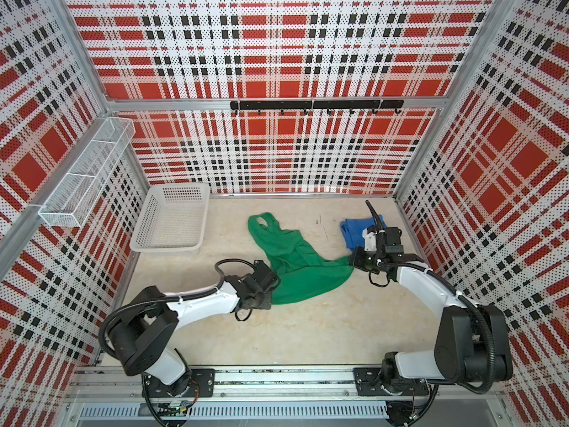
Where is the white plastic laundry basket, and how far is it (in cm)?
(172, 217), 115.2 cm
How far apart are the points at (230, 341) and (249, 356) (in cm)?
7.4
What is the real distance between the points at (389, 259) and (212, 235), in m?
0.697
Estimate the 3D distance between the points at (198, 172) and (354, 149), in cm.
69.5
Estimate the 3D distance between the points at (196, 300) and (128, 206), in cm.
75.6
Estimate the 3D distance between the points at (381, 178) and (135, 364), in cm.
117.1
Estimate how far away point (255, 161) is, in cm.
115.4
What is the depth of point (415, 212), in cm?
115.7
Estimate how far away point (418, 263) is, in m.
0.617
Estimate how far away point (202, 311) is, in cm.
52.3
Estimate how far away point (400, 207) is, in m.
1.252
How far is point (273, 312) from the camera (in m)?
0.888
